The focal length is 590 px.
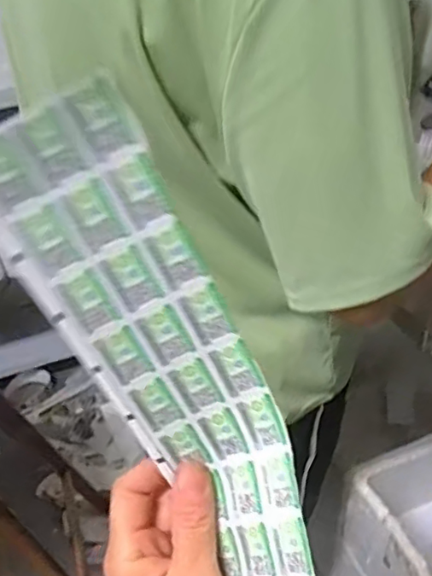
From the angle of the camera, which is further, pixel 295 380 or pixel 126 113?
pixel 295 380

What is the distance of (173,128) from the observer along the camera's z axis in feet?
1.556

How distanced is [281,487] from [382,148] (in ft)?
0.858

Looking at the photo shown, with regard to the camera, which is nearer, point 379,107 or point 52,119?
point 52,119

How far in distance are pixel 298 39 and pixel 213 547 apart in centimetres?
30.5

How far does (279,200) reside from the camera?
449 millimetres

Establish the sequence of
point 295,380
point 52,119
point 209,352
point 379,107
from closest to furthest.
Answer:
point 52,119, point 209,352, point 379,107, point 295,380

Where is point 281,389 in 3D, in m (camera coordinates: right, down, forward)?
(0.070, 0.110, 0.627)

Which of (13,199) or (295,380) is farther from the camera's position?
(295,380)

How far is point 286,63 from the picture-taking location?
0.397 metres

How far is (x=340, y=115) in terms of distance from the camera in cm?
41.1

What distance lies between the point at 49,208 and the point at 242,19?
0.225m

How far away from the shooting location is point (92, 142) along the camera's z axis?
0.224m

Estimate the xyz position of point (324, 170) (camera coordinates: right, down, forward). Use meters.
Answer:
(0.076, -0.080, 0.427)

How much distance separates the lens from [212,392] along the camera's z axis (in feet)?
0.860

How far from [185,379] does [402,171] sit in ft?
0.834

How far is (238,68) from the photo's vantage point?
406 mm

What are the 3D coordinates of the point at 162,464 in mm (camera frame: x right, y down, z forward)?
(-25, 84, 275)

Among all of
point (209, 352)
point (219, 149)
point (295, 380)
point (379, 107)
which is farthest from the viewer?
point (295, 380)

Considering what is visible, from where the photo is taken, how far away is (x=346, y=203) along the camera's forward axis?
17.15 inches

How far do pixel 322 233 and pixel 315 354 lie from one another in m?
0.219

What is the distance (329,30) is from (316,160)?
0.258 ft

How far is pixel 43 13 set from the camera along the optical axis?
0.497 metres
